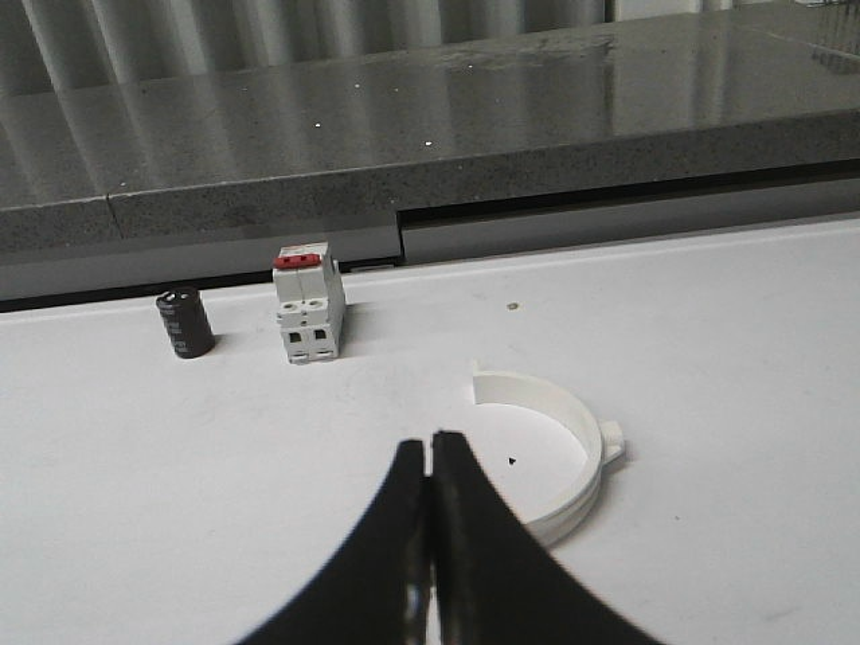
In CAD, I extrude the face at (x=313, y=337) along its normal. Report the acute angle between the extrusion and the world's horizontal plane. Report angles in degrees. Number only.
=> 3
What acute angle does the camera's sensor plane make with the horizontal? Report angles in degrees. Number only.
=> 59
